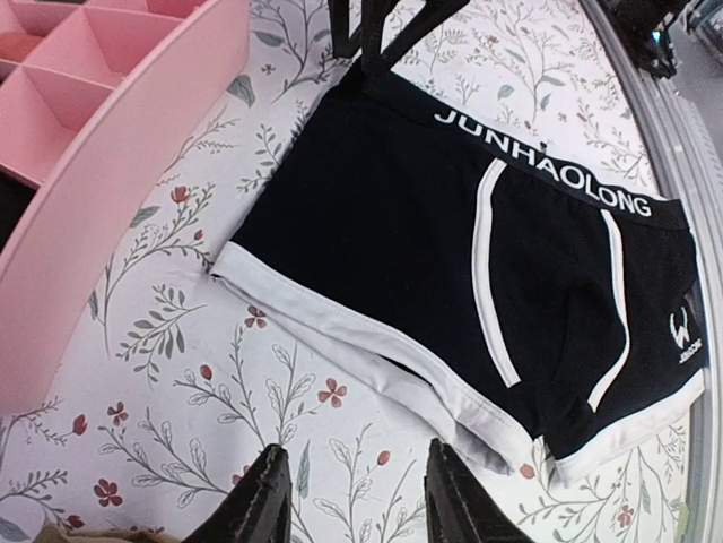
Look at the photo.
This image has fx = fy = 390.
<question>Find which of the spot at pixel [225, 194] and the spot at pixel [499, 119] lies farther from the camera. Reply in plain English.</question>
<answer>The spot at pixel [499, 119] is more distant.</answer>
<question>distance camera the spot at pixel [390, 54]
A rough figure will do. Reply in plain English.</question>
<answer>21 cm or so.</answer>
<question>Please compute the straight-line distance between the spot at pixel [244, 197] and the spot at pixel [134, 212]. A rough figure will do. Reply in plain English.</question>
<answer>About 7 cm.</answer>
